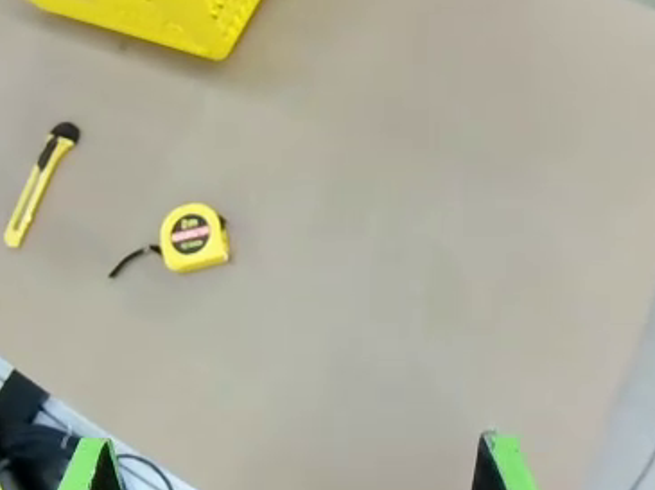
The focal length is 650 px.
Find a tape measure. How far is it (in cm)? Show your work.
Pixel: (194, 241)
Endpoints: (167, 214), (171, 269)
Size in the image = sqrt((171 - 167)^2 + (269 - 214)^2) = 55 px
Physical size ≈ 5.3 cm
Distance from the camera = focal length * physical size / size in the image = 650 * 5.3 / 55 = 62.6 cm
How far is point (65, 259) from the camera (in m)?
0.636
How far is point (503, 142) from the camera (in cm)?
55.5
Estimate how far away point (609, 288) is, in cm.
50.3
